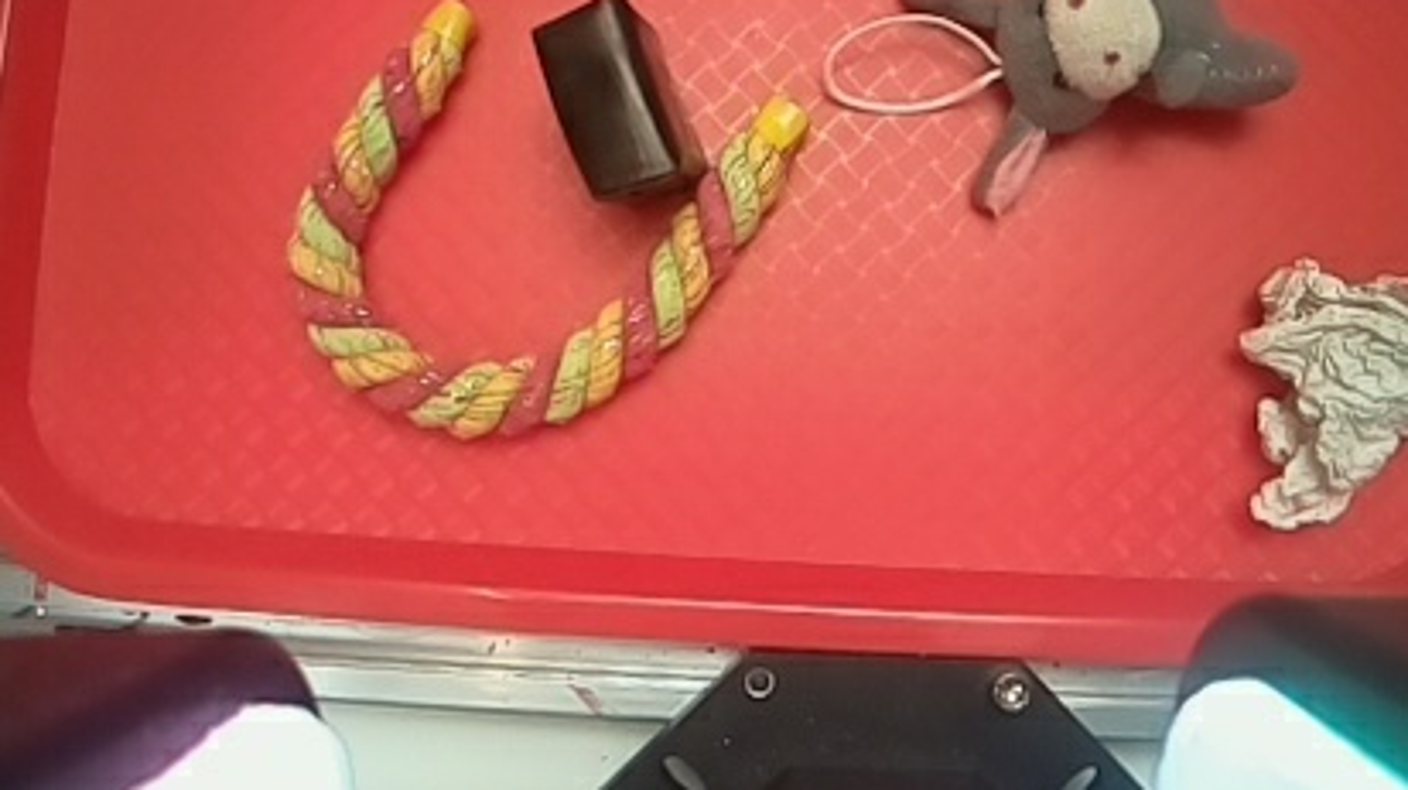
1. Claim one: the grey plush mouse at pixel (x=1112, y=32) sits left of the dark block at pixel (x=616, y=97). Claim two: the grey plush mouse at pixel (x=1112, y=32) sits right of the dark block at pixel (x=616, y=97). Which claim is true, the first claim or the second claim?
The second claim.
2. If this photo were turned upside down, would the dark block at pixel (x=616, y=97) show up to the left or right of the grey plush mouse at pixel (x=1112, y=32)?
Right.
